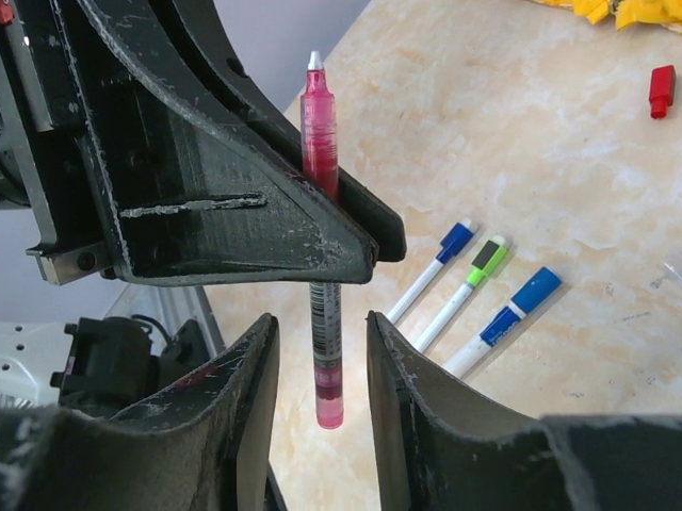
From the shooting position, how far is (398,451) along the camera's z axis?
81mm

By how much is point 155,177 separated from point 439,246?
0.904 feet

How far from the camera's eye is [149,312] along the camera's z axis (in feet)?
2.155

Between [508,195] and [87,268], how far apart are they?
11.89 inches

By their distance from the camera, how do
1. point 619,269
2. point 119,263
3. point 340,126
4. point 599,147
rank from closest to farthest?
point 119,263
point 619,269
point 599,147
point 340,126

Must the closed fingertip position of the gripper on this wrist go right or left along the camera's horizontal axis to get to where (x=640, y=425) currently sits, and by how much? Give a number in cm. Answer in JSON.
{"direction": "right", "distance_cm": 2.8}

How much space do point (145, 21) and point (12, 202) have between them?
4.54 inches

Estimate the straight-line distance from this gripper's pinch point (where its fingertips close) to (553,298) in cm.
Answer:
21.3

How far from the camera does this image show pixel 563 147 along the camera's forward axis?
1.125 ft

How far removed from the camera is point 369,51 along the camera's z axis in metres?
0.564

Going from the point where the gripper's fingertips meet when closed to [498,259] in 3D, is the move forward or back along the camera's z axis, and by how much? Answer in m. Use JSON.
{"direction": "forward", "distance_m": 0.187}

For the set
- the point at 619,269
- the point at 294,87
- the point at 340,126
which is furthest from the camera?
the point at 294,87

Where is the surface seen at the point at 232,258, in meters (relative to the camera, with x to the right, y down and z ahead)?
(-0.032, 0.001, 0.138)

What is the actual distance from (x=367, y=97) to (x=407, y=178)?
14.6 cm

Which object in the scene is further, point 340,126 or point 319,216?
point 340,126

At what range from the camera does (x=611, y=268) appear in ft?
0.944

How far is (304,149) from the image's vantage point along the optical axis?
0.124 meters

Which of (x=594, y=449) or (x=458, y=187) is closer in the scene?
(x=594, y=449)

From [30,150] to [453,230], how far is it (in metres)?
0.290

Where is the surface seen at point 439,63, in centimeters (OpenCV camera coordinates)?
(10.1, -19.6, 47.1)

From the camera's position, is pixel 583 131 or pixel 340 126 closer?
pixel 583 131

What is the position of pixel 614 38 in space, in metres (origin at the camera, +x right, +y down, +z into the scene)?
(0.208, -0.165, 0.350)

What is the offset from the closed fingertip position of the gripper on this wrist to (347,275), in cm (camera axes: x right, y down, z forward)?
(0.7, -1.6, -2.8)

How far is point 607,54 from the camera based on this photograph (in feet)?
1.143

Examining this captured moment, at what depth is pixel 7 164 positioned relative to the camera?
16.5cm

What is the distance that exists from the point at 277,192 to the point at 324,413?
0.262 ft

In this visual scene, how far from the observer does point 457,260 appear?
363mm
